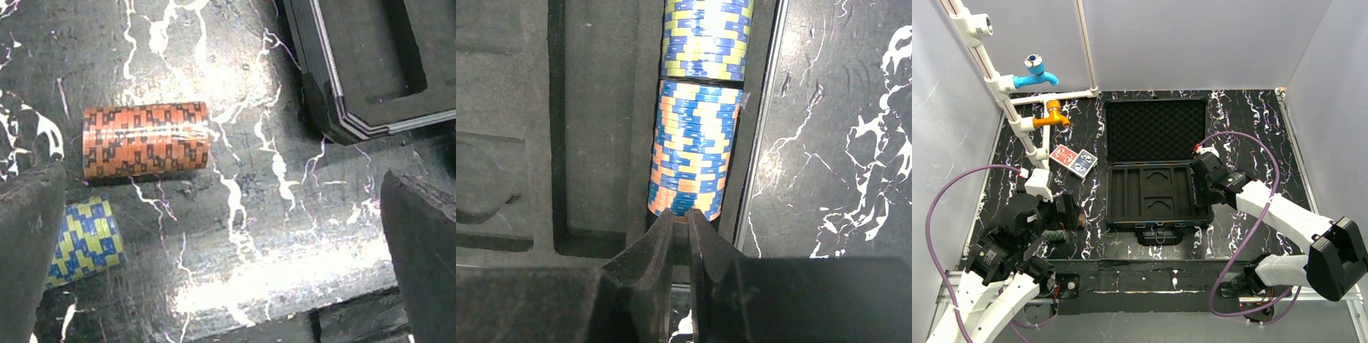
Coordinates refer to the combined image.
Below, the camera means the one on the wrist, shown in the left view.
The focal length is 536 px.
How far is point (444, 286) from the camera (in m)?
0.106
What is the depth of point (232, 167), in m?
0.333
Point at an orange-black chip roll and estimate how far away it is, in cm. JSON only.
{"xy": [145, 140], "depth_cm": 28.6}
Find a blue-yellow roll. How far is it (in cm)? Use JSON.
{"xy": [85, 239], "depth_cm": 27.3}
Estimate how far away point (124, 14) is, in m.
0.334
